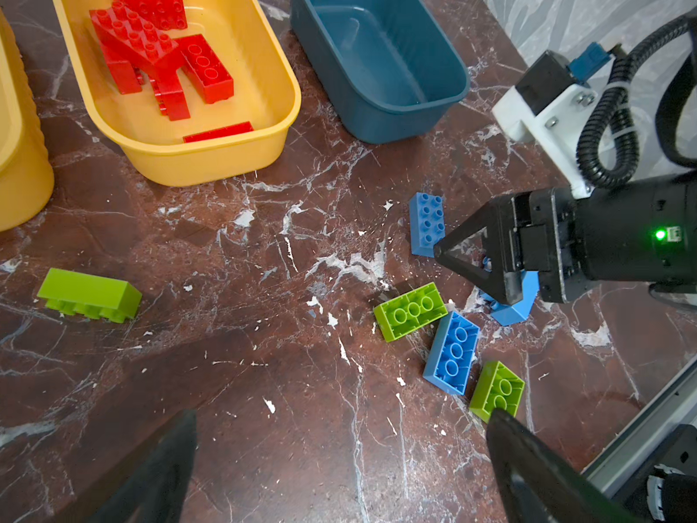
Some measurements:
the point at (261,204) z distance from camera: 292 millimeters
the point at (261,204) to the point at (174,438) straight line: 235 millimeters
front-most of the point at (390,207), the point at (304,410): the point at (304,410)
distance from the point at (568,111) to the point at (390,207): 179 millimeters
